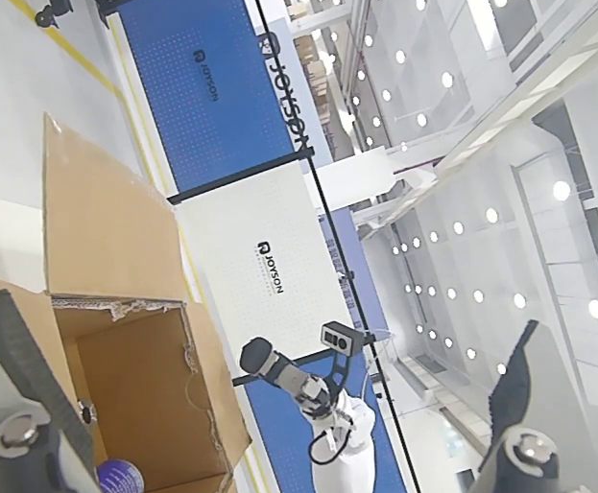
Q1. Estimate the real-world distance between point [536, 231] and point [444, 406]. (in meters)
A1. About 2.59 m apart.

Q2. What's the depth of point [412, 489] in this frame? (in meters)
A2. 3.26 m or so.

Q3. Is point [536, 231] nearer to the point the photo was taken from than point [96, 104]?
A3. no

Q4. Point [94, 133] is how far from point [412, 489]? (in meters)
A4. Roughly 3.22 m in a straight line.

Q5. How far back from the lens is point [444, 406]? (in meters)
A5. Maybe 6.21 m.

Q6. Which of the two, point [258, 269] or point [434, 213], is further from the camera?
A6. Point [434, 213], I'd say.

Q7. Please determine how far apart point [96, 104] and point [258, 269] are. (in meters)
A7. It's about 1.44 m.

